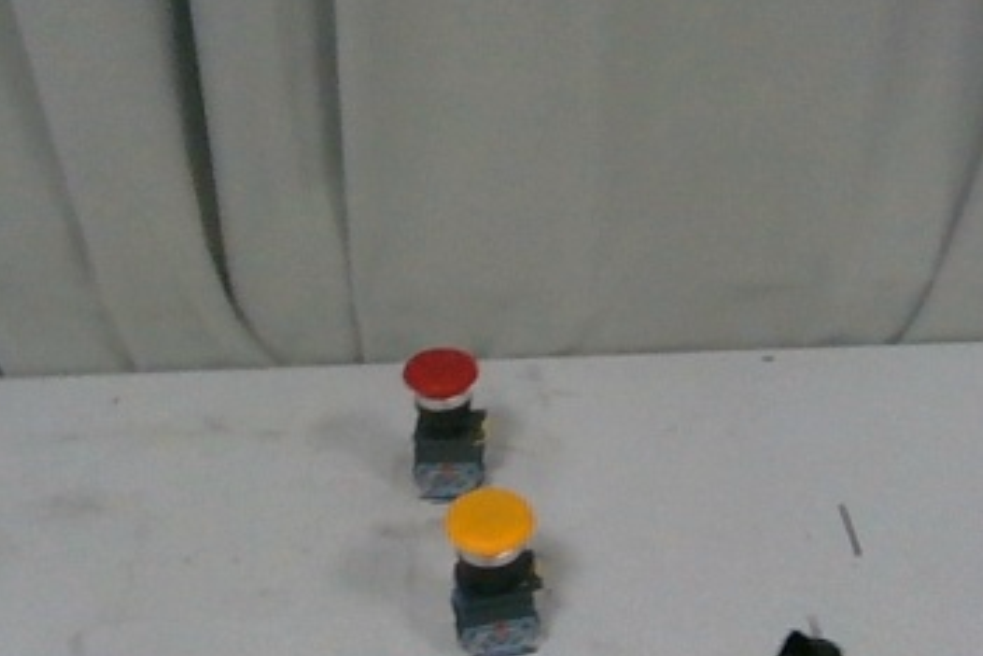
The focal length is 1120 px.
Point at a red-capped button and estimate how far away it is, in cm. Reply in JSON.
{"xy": [443, 374], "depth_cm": 55.6}
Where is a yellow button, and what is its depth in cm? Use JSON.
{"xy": [488, 522], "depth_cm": 46.8}
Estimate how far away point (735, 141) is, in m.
0.580
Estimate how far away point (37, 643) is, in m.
0.527
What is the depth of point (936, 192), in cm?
60.5
